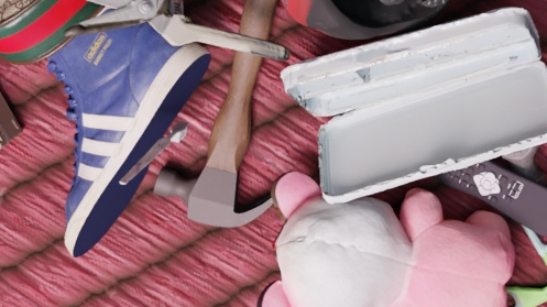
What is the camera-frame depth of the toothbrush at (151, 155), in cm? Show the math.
Opposite edges: (123, 185), (186, 122)
True size parallel to the image plane ≈ 7.0 cm
Size in pixels = sqrt((186 - 123)^2 + (185 - 122)^2) = 89 px
Focal length ≈ 1010 px
Depth = focal length * true size / size in pixels = 1010 * 7.0 / 89 = 79.4 cm
